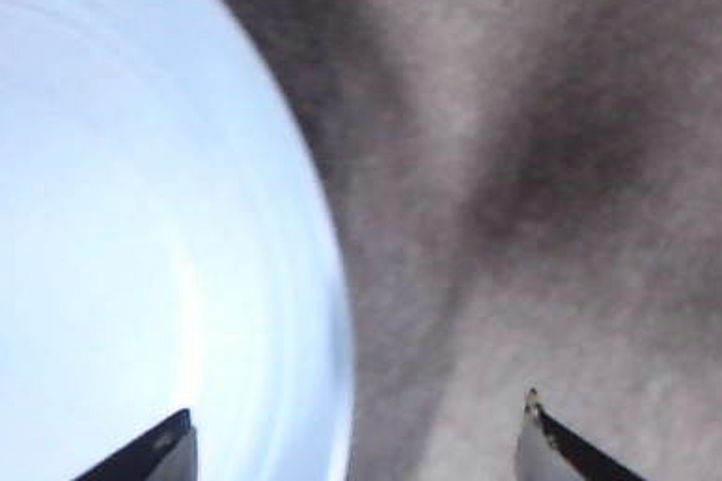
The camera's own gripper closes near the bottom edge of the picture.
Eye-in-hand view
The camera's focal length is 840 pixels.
[request] What forward advance puts the fingertips level with the plate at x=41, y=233?
[reply] 77 millimetres
[request] How far must the arm move sideways so the gripper is aligned with the plate?
[reply] left: 72 millimetres
[request] Tool frame: the plate's up/down offset from the tool axis?
[reply] up: 11 millimetres
